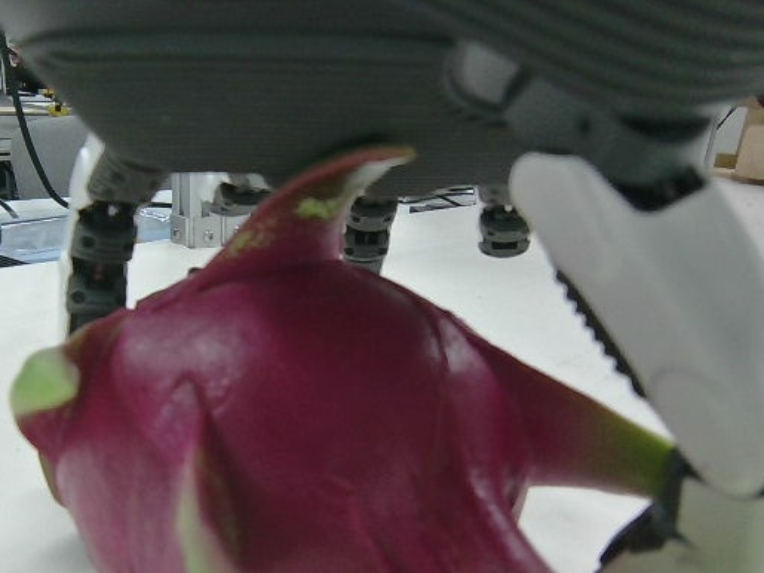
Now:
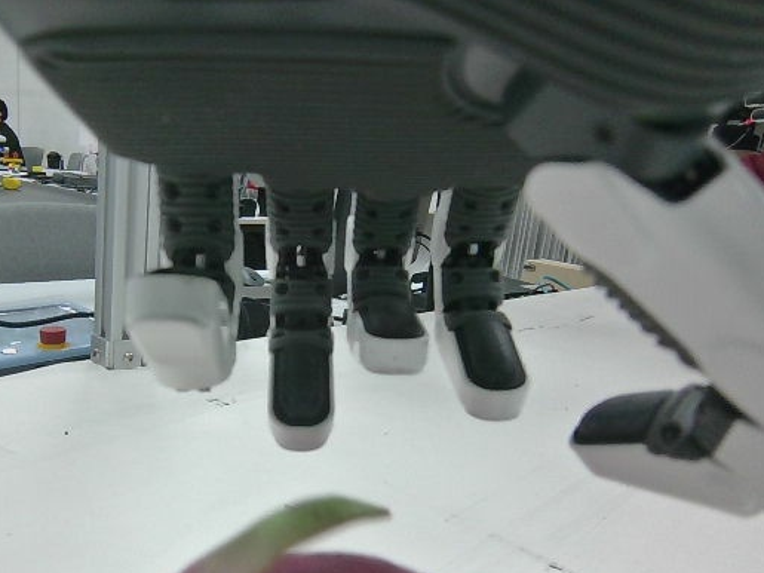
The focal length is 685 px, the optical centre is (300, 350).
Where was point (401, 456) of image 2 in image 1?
[499, 316]
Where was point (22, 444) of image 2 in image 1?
hidden
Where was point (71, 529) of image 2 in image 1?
hidden
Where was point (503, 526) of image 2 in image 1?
hidden
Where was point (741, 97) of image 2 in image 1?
on the gripper
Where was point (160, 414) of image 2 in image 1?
hidden
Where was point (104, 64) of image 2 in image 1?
on the gripper
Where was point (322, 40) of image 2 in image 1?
on the gripper
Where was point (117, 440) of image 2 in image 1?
hidden
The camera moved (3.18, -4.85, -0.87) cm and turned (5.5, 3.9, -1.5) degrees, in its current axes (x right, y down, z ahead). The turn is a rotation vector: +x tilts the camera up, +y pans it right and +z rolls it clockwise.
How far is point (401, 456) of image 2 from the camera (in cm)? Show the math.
Match in image 1: (499, 316)
Lens distortion: small
With the camera's turn undone = (499, 316) rotated by (-5.5, -3.9, 1.5) degrees = (449, 386)
Parallax in y = 386 − 456 = -70 px
Pixels from centre = 386 − 350 = 36 px
Depth = (focal length × move down − pixels from centre × move ahead) / parallax = (685 × (-4.85) − 36 × (-0.87)) / (-70) = (-3322.25 − (-31.32)) / (-70) = -3290.93 / (-70) = 47.0 cm
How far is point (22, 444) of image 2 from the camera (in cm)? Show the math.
Match in image 1: hidden, so can't triangulate
Estimated depth ≈ 42.8 cm
